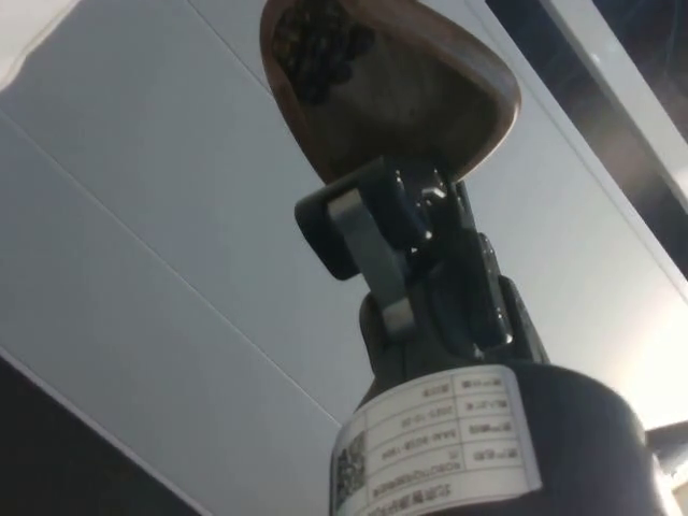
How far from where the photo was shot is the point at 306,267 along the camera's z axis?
142.3cm

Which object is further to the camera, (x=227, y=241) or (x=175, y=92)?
(x=227, y=241)

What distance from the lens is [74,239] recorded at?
1.384 meters

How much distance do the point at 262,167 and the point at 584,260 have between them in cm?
71.9

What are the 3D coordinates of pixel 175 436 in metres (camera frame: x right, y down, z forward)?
(-0.406, 0.398, 1.562)

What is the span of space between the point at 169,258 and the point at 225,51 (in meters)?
0.448

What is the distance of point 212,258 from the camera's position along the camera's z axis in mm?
1411

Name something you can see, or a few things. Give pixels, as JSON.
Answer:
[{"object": "cup", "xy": [400, 95]}]

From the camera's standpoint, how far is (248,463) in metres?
1.598

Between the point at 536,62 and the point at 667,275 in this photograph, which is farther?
the point at 536,62

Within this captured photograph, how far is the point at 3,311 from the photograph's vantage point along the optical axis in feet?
4.699

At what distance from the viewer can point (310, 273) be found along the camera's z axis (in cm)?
142.8

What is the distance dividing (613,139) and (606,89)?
172 mm

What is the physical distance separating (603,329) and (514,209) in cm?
35.7

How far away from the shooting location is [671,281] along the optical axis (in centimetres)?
144.0

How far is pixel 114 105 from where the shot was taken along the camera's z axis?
128.0cm

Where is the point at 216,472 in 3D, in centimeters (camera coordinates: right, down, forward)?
(-31.7, 49.4, 160.3)

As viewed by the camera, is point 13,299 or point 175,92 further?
point 13,299
